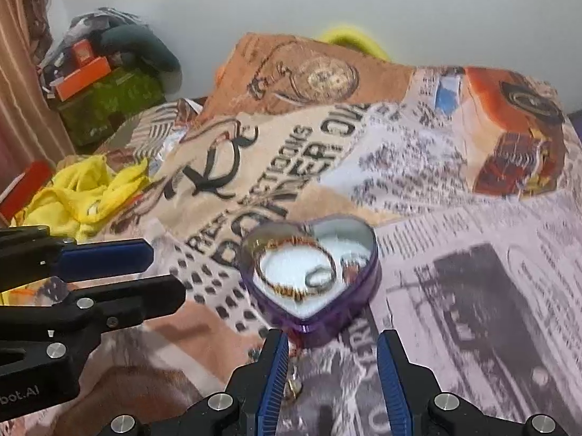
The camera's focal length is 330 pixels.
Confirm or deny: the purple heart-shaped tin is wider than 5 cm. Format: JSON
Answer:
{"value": true}
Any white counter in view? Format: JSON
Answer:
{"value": false}
